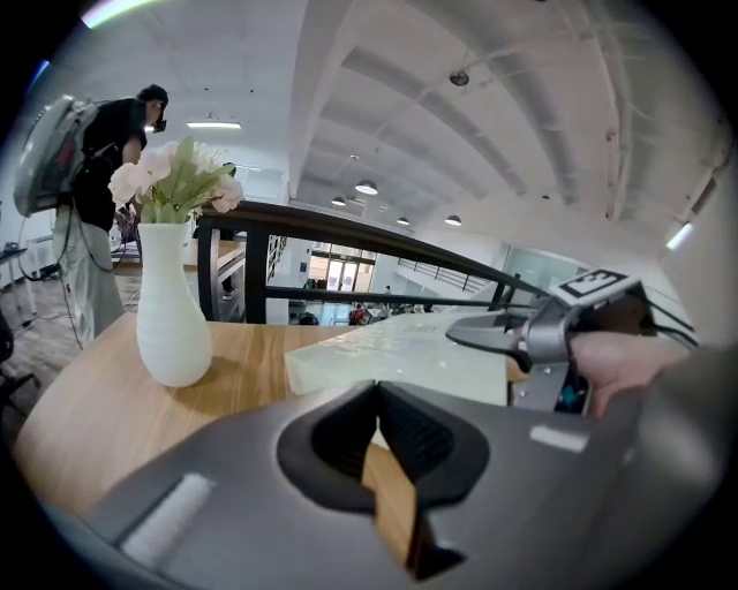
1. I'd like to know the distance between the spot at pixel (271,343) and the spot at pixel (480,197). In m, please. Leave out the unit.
6.79
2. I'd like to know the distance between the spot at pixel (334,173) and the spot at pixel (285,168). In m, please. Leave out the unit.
1.87
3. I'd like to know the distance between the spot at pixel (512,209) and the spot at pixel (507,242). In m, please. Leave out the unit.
1.04
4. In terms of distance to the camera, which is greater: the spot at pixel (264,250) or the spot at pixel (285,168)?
spot at pixel (285,168)
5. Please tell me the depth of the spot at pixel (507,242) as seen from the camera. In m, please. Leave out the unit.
4.53
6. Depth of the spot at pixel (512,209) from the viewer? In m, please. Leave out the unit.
4.12
